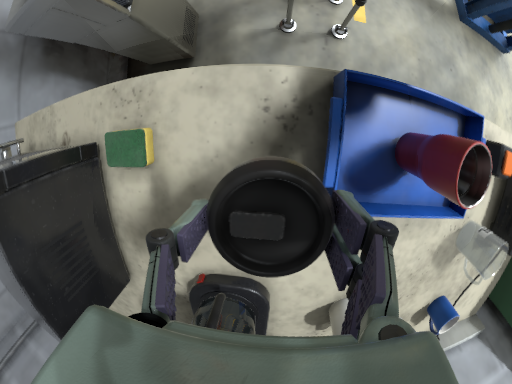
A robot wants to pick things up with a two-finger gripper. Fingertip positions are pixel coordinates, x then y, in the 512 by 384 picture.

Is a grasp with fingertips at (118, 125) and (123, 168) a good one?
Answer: Yes

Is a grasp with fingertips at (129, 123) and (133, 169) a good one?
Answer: Yes

